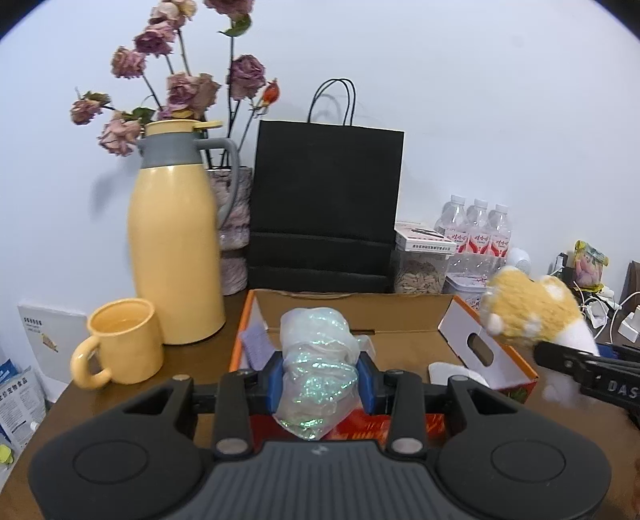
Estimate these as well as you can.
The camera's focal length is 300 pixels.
**does the camera sit more than 0.87 meters from the tall yellow thermos jug at pixel (174, 248)
Return a boolean.**
False

**What's the camera depth reading for the yellow mug at pixel (120, 340)? I need it in meters.**
0.281

**Is the purple cloth at pixel (256, 344) farther from the camera than the shimmery plastic bag at pixel (316, 368), or is it the other way around?**
purple cloth

**So which is further, the yellow-and-white plush toy at pixel (532, 310) or the brown wooden table at pixel (200, 360)?**
brown wooden table

**How far away from the viewer does the open red-and-orange cardboard box at pixel (486, 360) sit? I need it in meters.**
0.355

**How far away does point (239, 428) sit from the point where this was shot? I need it in meters.**
0.067

**What's the depth to point (452, 216)? I need it in meters.**
0.591

**Would you say point (235, 481) sits under 0.07 meters away from the camera? Return a boolean.**
True

